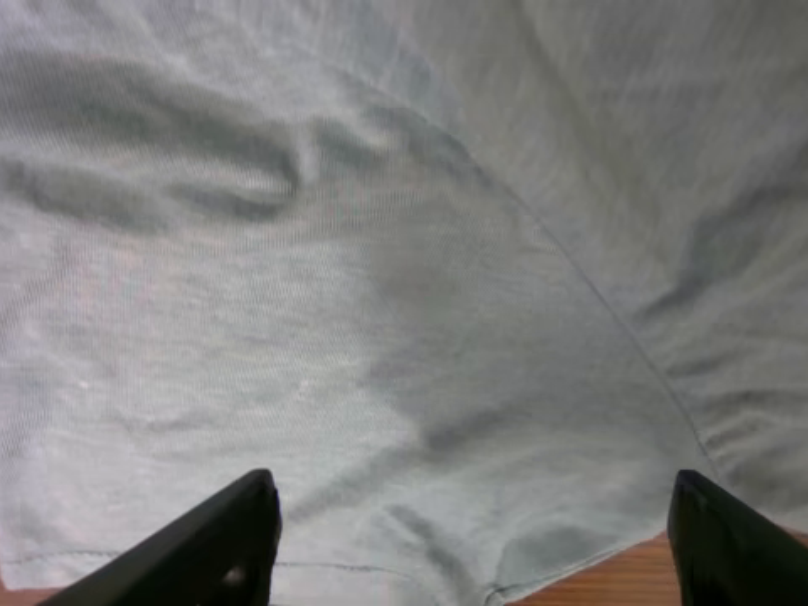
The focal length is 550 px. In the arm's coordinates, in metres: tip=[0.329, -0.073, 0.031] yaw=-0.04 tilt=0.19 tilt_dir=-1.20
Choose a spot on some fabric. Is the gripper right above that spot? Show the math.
Fabric: at (475, 260)
Going straight down, the gripper lands at: (462, 339)
Offset right in the image: about 0.003 m
Offset up in the image: about 0.022 m
Image right, in the arm's axes = (cos(yaw), sin(yaw)) = (cos(-0.04), sin(-0.04)) = (0.999, -0.040)
Image up, in the arm's axes = (-sin(yaw), cos(yaw)) = (0.040, 0.999)
Move = offset right * image right + offset up * image up = 0.003 * (0.999, -0.040) + 0.022 * (0.040, 0.999) = (0.004, 0.022) m
Target = tip + move = (0.329, -0.073) + (0.004, 0.022) = (0.333, -0.051) m
Distance to move = sqrt(0.004^2 + 0.022^2) = 0.022 m
Lined up (within 0.02 m)? 0.022 >= 0.02, so no
